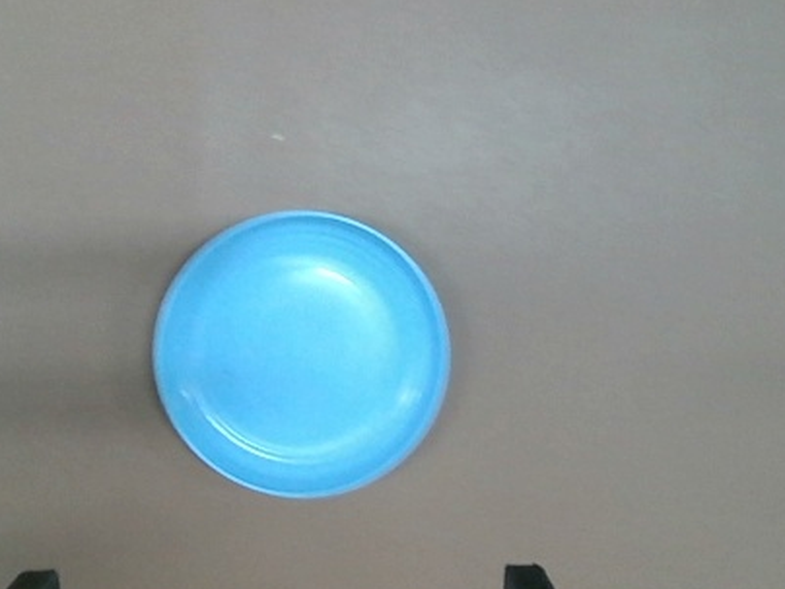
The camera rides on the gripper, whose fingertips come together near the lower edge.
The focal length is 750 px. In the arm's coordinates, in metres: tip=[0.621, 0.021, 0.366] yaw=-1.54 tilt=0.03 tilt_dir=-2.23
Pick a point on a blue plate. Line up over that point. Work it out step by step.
Blue plate: at (300, 352)
Going straight down, the gripper lands at: (300, 322)
Offset right in the picture ≈ -0.001 m
Offset up in the picture ≈ -0.021 m
Picture right, in the arm's axes = (cos(yaw), sin(yaw)) = (cos(-1.54), sin(-1.54)) = (0.031, -1.000)
Picture up, in the arm's axes = (-sin(yaw), cos(yaw)) = (1.000, 0.031)
Move = offset right × picture right + offset up × picture up = -0.001 × (0.031, -1.000) + (-0.021) × (1.000, 0.031) = (-0.021, 0.000) m
Target = tip + move = (0.621, 0.021) + (-0.021, 0.000) = (0.600, 0.021) m
Length of the move = √((-0.021)² + 0.000²) = 0.021 m
Lined up already (within 0.02 m)? 0.021 ≥ 0.02, so no
